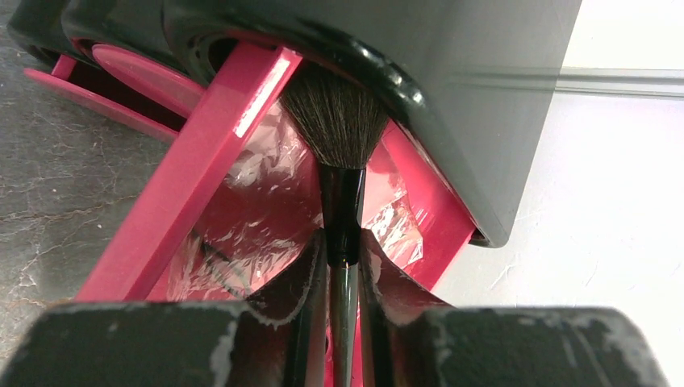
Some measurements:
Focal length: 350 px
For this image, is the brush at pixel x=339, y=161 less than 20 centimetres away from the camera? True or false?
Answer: true
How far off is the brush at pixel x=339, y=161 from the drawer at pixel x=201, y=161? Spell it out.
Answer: six centimetres
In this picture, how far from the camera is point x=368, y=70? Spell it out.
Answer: six centimetres
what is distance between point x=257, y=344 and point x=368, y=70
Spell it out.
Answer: five centimetres
